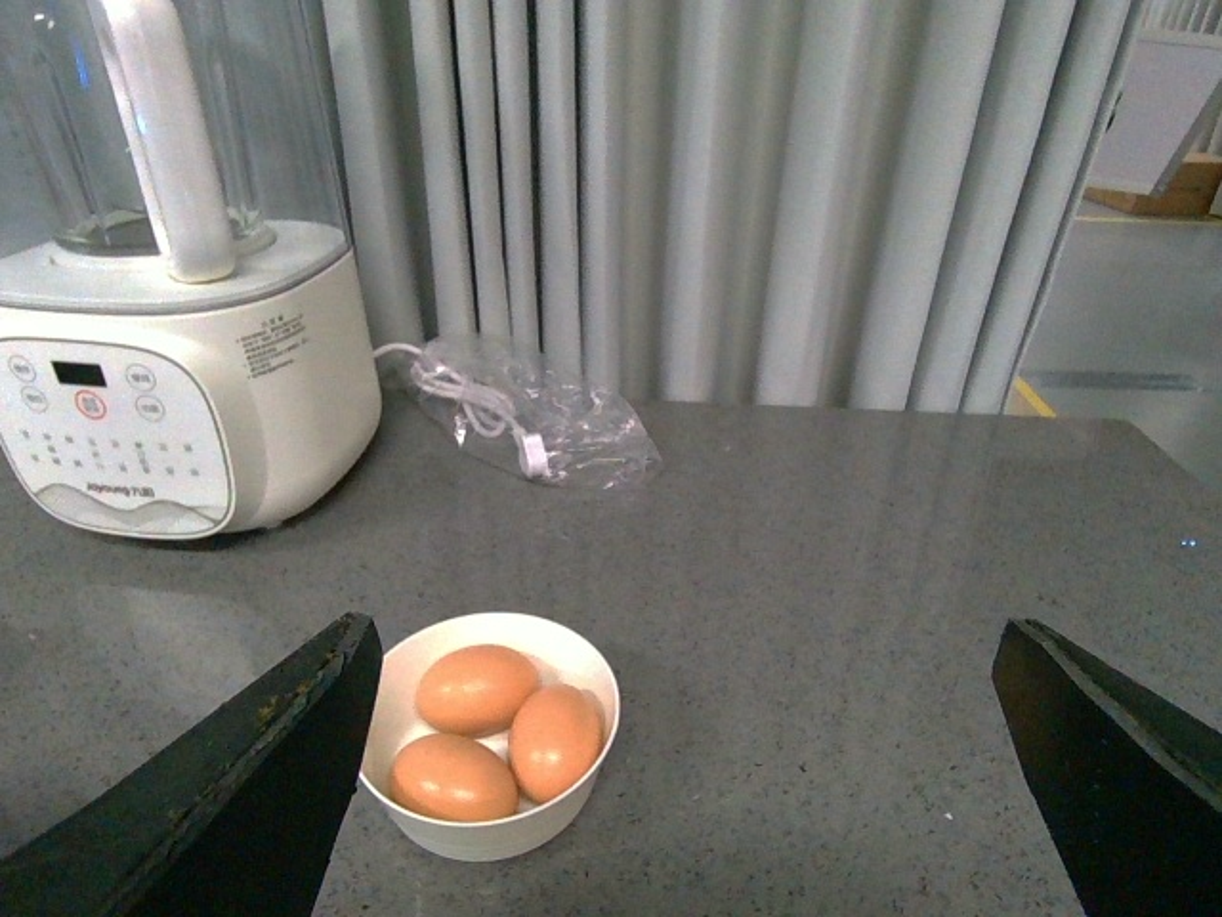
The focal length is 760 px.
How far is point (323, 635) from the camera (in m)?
0.092
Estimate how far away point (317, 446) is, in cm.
51.2
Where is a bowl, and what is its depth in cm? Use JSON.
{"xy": [562, 654], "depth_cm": 37.9}
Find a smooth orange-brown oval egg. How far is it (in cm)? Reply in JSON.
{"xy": [451, 778], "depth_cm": 30.9}
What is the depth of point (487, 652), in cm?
37.3
